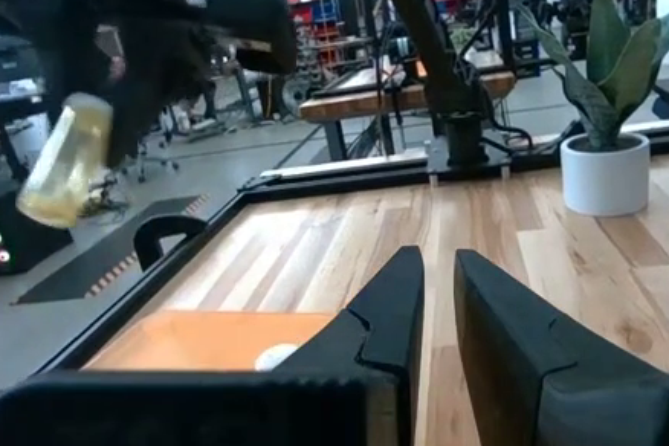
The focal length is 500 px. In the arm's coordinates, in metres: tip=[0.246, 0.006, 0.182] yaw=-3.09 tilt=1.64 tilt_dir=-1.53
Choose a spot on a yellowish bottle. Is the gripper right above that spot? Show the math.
Yellowish bottle: at (52, 197)
Going straight down, the gripper lands: below the picture
Error right in the picture: about -0.174 m
Error up in the picture: about 0.119 m
Picture right, in the arm's axes = (cos(yaw), sin(yaw)) = (cos(-3.09), sin(-3.09)) = (-0.999, -0.052)
Picture up, in the arm's axes = (-sin(yaw), cos(yaw)) = (0.052, -0.999)
Move = error right * picture right + error up * picture up = -0.174 * (-0.999, -0.052) + 0.119 * (0.052, -0.999) = (0.180, -0.110) m
Goal = tip + move = (0.246, 0.006) + (0.180, -0.110) = (0.426, -0.104) m
Distance to move = sqrt(0.180^2 + (-0.110)^2) = 0.211 m
Lined up (within 0.02 m)? 0.211 >= 0.02, so no
